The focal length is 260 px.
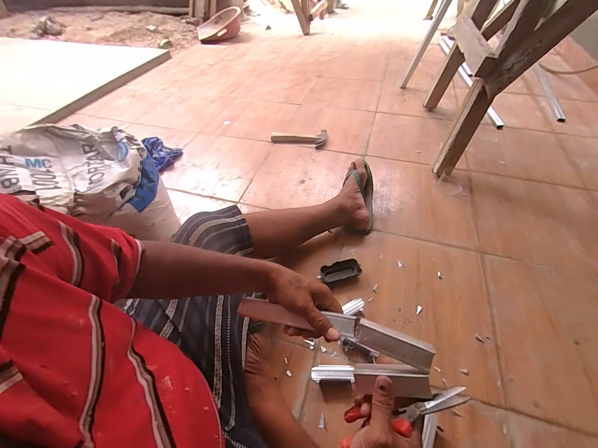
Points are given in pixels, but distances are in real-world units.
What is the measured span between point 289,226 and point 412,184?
20.56 inches

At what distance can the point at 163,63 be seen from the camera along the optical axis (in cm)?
192.0

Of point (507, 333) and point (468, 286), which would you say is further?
point (468, 286)

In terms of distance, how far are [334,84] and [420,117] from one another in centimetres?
58.5

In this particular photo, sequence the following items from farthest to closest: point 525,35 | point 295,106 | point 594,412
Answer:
1. point 295,106
2. point 525,35
3. point 594,412

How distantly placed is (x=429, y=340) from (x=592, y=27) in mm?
2202

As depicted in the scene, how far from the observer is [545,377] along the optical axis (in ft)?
1.869

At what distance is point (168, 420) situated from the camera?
28.9 cm

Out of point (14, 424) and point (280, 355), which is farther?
point (280, 355)

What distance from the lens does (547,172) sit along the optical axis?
1.004m

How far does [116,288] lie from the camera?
0.356m

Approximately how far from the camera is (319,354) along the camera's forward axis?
1.998ft

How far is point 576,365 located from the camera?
1.910 ft

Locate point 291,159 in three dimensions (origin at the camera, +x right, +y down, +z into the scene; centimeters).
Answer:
(-3.1, -26.5, 108.4)

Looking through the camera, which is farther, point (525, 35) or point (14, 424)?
point (525, 35)

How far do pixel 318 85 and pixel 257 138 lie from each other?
2.145 ft

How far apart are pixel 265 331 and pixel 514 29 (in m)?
1.008

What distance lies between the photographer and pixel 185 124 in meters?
1.332

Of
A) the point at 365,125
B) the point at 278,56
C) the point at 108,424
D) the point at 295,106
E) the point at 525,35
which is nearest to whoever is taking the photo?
the point at 108,424

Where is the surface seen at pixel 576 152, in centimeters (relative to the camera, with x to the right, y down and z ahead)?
(114.1, -29.4, 107.5)

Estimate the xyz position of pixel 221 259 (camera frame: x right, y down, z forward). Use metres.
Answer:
(-0.125, 0.058, 0.423)

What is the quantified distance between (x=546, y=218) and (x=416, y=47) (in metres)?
1.589

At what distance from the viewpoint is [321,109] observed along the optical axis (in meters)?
1.367
